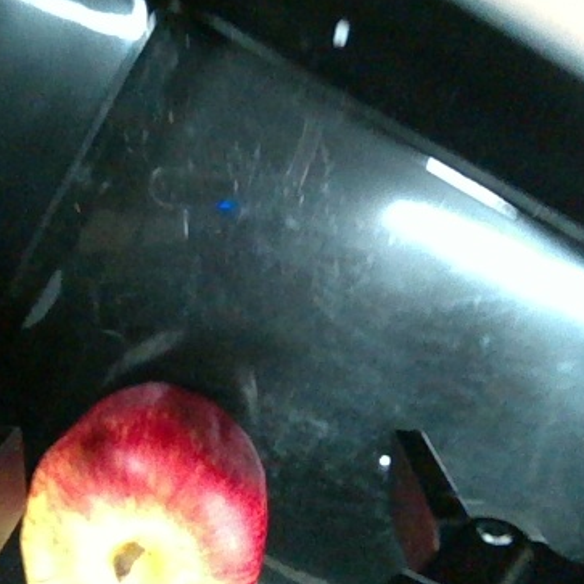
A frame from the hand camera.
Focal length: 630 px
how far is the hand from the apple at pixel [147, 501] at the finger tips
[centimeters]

~1.7 cm

